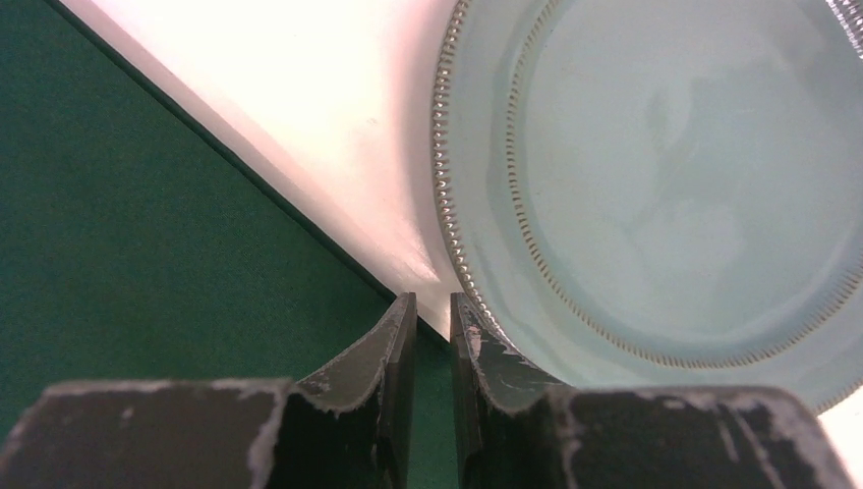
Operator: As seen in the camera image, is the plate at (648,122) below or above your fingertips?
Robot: In the camera image, the plate at (648,122) is above the fingertips.
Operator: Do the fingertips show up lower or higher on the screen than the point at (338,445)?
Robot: The fingertips are higher in the camera image.
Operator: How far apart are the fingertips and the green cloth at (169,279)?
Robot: Around 8.4 cm to the green cloth.
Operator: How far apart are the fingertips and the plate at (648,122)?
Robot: Around 10.4 cm to the plate.
